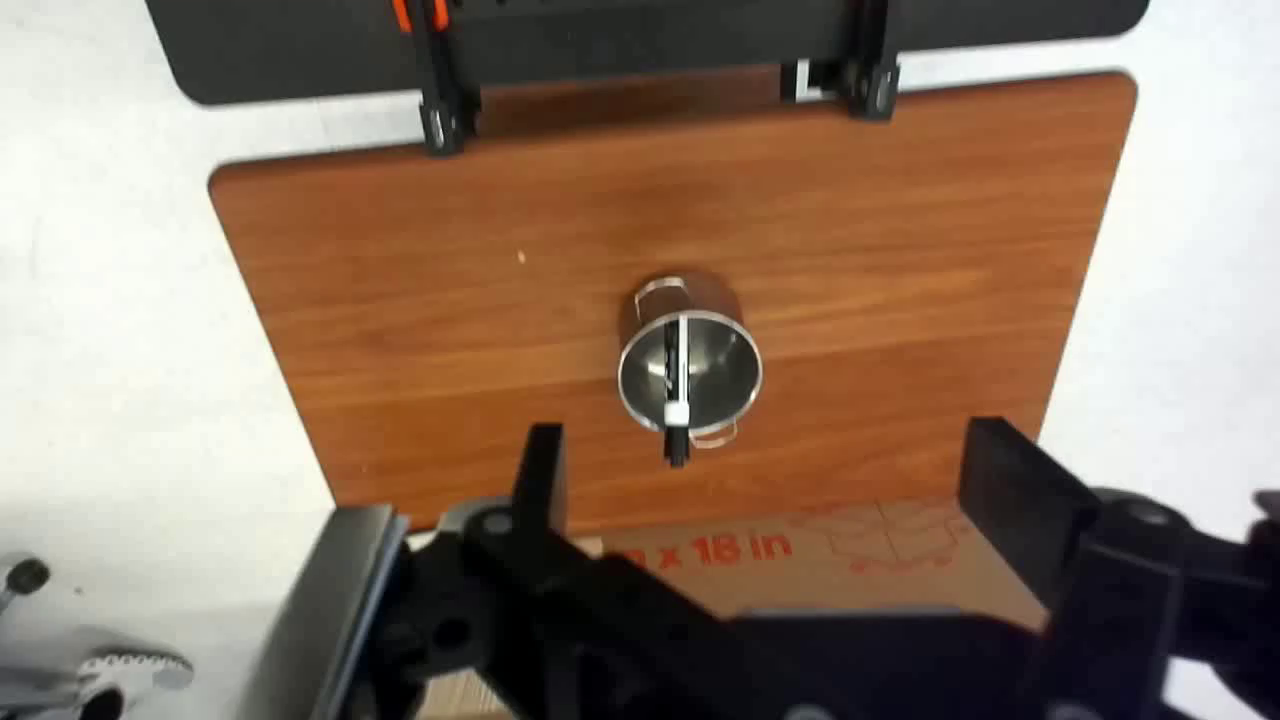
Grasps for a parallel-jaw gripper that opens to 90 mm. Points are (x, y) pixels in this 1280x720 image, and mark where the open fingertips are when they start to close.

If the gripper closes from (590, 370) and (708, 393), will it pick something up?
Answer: Yes

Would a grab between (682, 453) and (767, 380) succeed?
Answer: No

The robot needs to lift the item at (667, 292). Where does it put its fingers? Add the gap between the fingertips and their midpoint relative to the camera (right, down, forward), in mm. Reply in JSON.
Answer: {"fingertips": [[619, 404], [702, 325]], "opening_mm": 85, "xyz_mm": [13, 3, 509]}

